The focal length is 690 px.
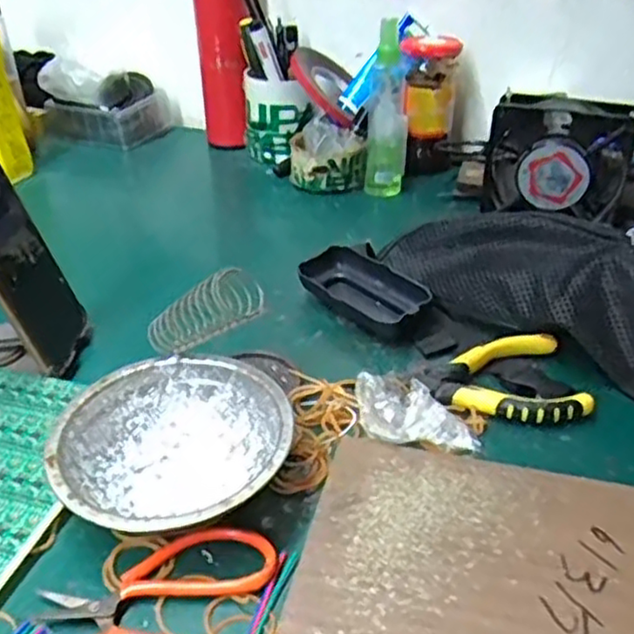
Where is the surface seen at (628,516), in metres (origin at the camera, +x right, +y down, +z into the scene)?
(0.165, 0.106, 0.364)

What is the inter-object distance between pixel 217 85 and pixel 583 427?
576 mm

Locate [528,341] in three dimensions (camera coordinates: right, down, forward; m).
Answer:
(0.147, 0.017, 0.478)

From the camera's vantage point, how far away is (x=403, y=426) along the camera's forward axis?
0.410 metres

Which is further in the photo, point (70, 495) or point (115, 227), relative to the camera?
point (115, 227)

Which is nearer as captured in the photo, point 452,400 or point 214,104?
point 452,400

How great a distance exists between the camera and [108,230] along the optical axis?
917 mm

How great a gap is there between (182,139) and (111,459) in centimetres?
57.4

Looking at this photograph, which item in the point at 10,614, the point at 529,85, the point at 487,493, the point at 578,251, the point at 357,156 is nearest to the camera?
the point at 10,614

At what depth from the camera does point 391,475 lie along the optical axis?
0.387 m

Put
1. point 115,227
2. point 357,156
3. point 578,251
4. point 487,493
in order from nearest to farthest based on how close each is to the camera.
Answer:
point 487,493
point 578,251
point 357,156
point 115,227

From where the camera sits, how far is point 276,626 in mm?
311

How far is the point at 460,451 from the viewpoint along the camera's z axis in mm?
407

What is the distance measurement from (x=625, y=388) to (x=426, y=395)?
0.137 m

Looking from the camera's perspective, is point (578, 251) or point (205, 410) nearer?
point (205, 410)

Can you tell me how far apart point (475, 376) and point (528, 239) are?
108mm

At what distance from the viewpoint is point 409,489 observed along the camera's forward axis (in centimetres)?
37.8

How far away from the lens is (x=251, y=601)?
32.9 cm

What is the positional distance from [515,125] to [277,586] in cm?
44.0

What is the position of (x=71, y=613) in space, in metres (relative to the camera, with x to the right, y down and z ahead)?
(-0.114, 0.138, 0.319)

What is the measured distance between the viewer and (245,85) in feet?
2.542

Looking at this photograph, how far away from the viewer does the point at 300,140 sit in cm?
74.2

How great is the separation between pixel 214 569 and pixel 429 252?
288mm
